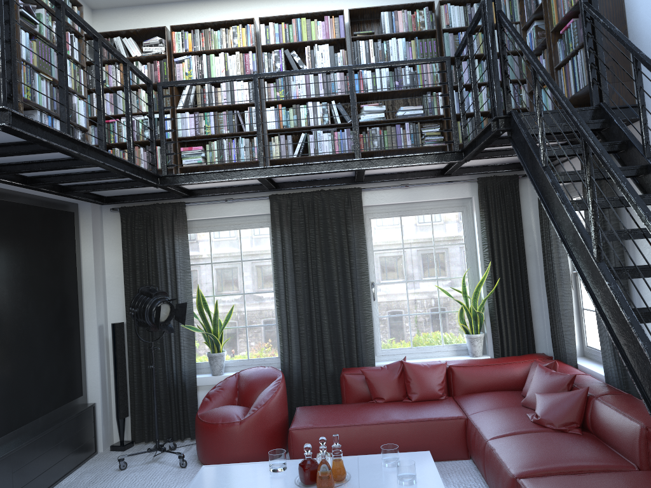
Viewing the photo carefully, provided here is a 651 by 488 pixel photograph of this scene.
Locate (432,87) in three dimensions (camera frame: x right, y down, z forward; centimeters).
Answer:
(105, -131, 551)

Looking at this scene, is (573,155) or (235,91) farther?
(235,91)

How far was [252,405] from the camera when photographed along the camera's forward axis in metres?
5.10

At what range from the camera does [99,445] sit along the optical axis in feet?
17.9

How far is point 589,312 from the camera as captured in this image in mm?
5076

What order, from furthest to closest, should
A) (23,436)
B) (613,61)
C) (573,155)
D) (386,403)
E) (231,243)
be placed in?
1. (231,243)
2. (386,403)
3. (23,436)
4. (613,61)
5. (573,155)

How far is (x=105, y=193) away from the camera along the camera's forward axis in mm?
5582

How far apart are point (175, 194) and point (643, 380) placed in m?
4.39

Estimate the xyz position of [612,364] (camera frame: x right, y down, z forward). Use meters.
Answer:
(2.13, 1.06, 4.17)

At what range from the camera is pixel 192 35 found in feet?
18.6

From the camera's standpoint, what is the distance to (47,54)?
4.43 m

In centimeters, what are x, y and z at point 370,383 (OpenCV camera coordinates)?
(40, 146, 509)

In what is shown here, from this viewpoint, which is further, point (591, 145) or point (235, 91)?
point (235, 91)

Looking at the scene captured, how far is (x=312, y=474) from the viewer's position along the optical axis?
3602mm

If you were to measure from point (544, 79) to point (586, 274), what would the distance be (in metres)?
1.05

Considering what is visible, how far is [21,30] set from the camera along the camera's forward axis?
412 centimetres

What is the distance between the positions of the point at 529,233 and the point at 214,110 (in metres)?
3.42

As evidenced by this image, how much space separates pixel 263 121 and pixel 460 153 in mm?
2040

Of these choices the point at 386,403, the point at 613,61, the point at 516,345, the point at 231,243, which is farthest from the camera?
the point at 231,243

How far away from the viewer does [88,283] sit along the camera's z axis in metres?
5.56

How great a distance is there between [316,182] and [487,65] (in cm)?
235

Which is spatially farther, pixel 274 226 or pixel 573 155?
pixel 274 226

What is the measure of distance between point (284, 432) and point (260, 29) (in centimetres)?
385
